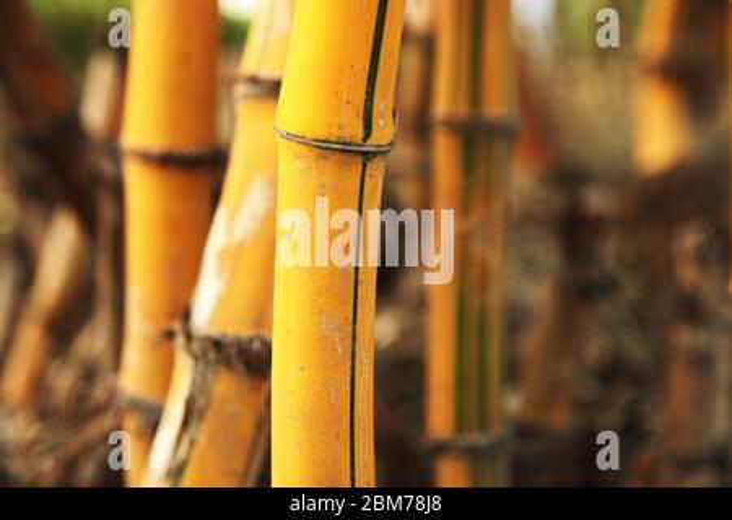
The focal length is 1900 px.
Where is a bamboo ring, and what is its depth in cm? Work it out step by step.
Pixel: (337, 145)
Endpoints: (275, 134), (389, 151)
Apparent span = √((389 − 275)² + (151 − 134)²) = 115 px
True span ≈ 6.3 cm
Distance from the camera = focal length × true span ÷ apparent span = 1900 × 6.3 ÷ 115 = 104.1 cm
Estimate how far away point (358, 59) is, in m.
1.027
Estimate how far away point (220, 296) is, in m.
1.217
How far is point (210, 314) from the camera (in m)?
1.220
